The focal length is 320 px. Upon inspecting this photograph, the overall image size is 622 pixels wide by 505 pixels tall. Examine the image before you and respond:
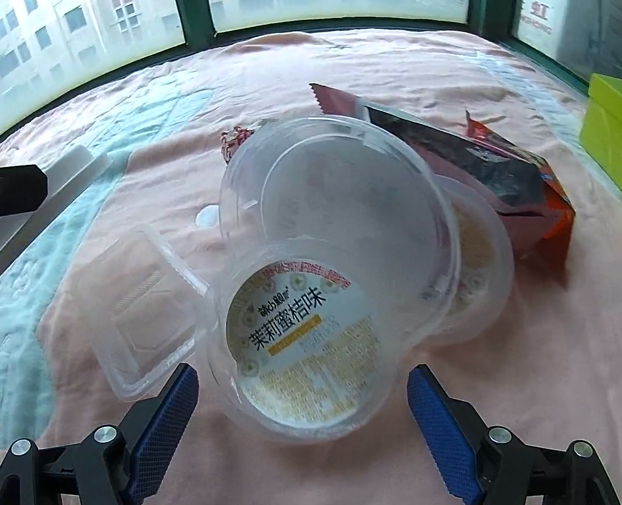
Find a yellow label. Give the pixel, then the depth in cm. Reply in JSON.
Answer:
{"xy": [300, 333], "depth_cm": 10.6}

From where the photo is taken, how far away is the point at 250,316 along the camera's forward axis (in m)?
0.110

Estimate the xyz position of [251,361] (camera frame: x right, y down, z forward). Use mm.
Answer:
(-22, 39, 111)

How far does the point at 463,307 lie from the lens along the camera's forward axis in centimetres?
11.8

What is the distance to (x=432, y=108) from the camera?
0.913ft

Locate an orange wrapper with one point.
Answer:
(547, 207)

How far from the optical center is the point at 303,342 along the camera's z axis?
4.15 inches

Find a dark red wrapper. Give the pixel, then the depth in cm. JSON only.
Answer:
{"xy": [458, 154], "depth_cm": 12.2}

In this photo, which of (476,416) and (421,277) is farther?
(421,277)

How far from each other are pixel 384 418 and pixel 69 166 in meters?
0.171

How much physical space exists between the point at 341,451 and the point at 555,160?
0.292 metres

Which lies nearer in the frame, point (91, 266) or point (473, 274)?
point (473, 274)

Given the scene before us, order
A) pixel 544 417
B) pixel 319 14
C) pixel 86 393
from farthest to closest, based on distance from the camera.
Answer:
pixel 319 14, pixel 86 393, pixel 544 417

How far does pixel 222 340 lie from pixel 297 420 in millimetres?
39

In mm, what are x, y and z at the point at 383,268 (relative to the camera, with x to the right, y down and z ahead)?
(26, 6, 115)

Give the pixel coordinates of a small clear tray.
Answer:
(143, 322)

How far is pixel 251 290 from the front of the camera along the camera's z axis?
10.9cm

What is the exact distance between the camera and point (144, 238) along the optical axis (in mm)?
193

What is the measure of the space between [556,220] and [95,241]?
0.924 feet

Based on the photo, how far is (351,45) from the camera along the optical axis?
0.427 m

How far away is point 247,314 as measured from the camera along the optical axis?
110 millimetres
